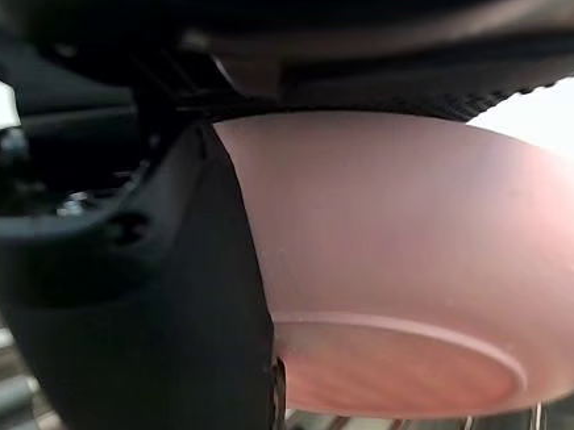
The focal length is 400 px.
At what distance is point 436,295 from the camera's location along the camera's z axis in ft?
0.243

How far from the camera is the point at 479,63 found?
0.050 m

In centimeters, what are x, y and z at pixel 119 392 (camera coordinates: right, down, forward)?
(-2.5, 2.6, 6.0)

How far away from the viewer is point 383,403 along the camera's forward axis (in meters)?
0.106

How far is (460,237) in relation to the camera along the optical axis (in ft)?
0.236

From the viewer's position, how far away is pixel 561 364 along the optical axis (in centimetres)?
8.2

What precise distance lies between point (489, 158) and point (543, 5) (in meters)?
0.031

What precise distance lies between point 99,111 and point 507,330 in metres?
0.082

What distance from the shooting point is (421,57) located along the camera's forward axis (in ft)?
0.165

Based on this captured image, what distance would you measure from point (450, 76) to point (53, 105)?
52mm

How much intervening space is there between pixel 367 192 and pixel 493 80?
0.028 m

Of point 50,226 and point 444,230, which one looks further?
point 444,230

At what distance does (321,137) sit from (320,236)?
18mm

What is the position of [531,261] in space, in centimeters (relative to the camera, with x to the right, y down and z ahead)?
(4.8, 0.9, 7.2)

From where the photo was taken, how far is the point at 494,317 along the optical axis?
76mm

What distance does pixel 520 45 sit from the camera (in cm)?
4.8

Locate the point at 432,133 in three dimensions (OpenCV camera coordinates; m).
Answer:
(0.026, -0.015, 0.070)

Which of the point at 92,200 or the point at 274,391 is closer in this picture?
the point at 92,200

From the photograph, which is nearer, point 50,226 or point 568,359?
point 50,226

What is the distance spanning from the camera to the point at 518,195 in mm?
70
